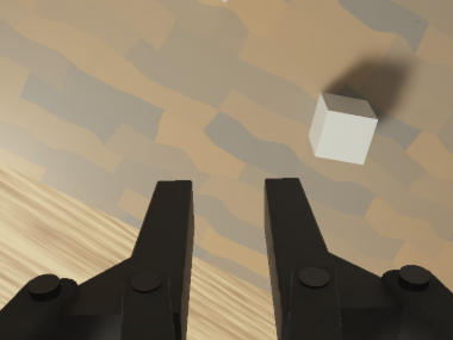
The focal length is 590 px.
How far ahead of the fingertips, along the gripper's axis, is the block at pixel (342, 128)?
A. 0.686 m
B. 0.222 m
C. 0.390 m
B.
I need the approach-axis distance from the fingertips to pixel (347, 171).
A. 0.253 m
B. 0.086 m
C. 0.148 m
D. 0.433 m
A.
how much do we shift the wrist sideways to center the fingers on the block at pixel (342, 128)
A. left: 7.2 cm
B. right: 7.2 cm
B.
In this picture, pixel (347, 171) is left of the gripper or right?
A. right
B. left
A.
